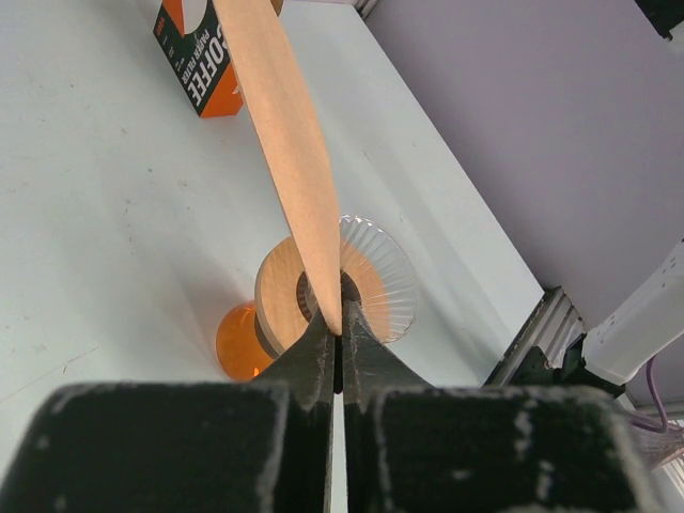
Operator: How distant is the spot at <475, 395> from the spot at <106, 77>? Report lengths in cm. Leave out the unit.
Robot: 54.7
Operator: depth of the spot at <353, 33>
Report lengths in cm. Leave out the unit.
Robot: 80.6
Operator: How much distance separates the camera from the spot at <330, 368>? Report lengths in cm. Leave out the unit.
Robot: 8.7
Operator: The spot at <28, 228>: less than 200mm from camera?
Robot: No.
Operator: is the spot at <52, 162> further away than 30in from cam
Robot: No.
